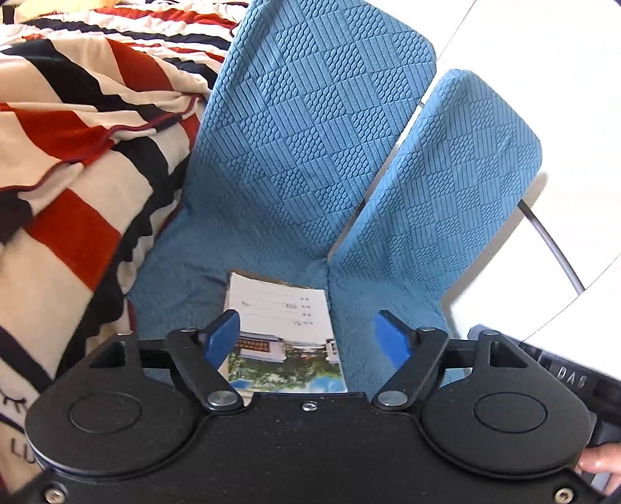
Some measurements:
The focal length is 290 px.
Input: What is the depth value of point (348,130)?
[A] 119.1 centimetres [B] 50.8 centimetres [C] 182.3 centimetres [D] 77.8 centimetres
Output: B
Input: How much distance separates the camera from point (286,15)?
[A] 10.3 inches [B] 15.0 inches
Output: B
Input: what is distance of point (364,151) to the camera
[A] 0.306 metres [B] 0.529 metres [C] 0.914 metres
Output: B
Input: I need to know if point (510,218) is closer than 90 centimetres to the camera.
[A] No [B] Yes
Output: B
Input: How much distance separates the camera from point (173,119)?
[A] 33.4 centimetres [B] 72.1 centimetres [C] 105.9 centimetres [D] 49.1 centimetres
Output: D
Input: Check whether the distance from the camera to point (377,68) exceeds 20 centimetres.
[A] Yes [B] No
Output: A
